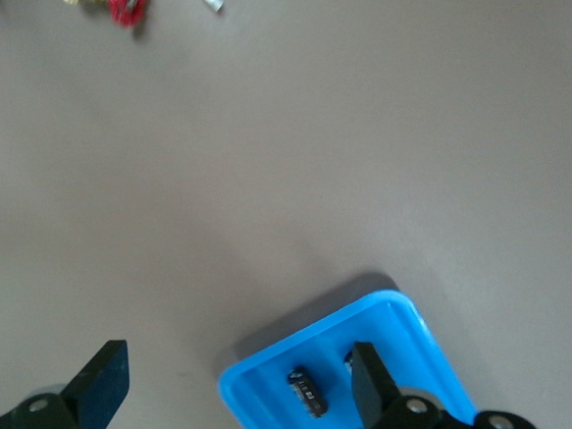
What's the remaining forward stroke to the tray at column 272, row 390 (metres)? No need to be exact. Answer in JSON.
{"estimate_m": 0.33}

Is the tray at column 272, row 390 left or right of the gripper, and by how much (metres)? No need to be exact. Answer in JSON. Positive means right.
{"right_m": 0.02}

